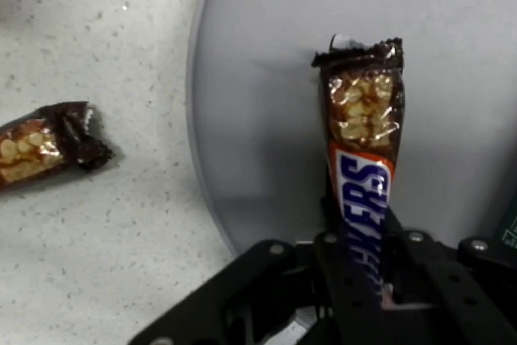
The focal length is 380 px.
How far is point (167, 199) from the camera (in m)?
0.189
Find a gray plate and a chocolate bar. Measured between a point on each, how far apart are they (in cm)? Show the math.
Gray plate: at (488, 53), depth ≈ 15.8 cm
Chocolate bar: at (44, 143), depth ≈ 15.8 cm
Difference across the image ≈ 19.0 cm
Depth difference = 15.8 - 15.8 = 0.0 cm
Distance = √(difference across the image² + depth difference²) = √(19.0² + 0.0²) = 19.0 cm
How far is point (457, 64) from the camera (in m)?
0.160
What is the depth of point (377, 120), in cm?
13.1
